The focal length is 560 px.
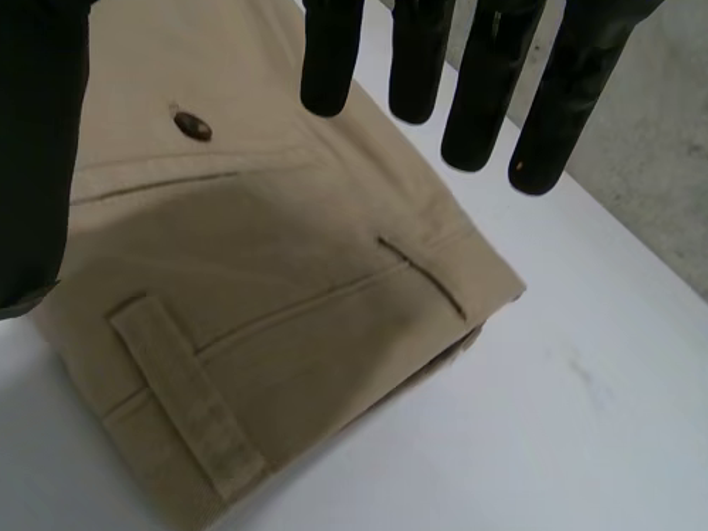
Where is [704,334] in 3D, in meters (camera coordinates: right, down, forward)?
(0.343, 0.068, 0.564)

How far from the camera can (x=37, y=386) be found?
0.150 metres

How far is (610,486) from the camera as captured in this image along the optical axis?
284 millimetres

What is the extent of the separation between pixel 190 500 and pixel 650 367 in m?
0.369

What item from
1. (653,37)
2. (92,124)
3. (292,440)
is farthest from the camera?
(653,37)

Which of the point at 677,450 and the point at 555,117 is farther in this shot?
the point at 677,450

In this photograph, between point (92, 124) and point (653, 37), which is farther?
point (653, 37)

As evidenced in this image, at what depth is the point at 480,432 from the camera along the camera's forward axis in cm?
25.1

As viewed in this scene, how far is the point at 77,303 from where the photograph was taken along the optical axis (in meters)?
0.175

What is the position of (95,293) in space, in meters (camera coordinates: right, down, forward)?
(-0.086, 0.009, 0.181)

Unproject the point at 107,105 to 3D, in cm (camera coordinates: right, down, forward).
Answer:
(-11.1, -7.2, 24.4)

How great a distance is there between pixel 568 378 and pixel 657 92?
1.404 ft

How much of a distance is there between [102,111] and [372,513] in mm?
198

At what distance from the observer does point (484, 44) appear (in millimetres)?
133

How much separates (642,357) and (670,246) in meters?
0.297

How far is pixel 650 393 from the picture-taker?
38.5cm

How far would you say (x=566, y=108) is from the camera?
0.128 metres

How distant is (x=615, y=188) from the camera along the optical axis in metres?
0.664

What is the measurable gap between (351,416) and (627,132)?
565 mm

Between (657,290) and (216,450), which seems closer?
(216,450)

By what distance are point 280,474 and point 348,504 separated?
0.026 metres

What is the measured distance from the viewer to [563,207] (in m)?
0.565

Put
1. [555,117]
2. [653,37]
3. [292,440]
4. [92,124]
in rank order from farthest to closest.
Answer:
1. [653,37]
2. [92,124]
3. [292,440]
4. [555,117]
